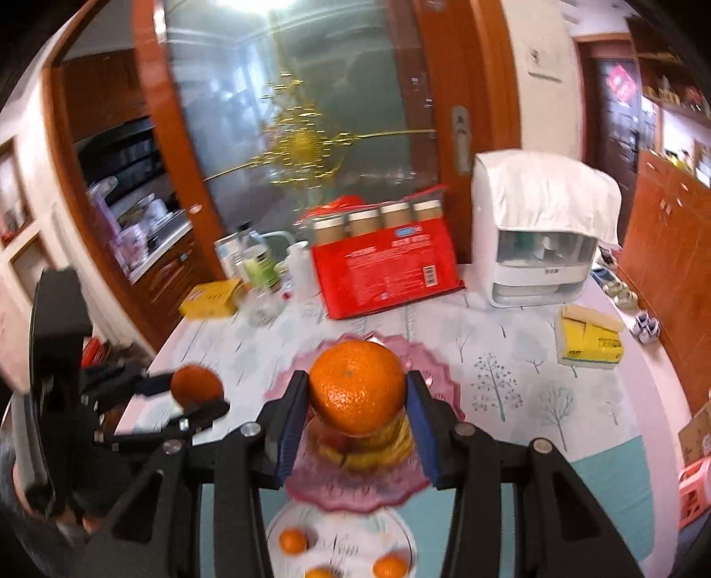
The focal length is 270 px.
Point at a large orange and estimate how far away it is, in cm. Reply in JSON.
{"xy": [356, 378], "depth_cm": 10.6}
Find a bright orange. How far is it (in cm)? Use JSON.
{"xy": [297, 536], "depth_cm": 23.7}
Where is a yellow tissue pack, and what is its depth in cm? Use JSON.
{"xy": [218, 298], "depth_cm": 63.9}
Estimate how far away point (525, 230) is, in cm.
34.8
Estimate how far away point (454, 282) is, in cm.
53.8
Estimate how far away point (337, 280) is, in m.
0.512
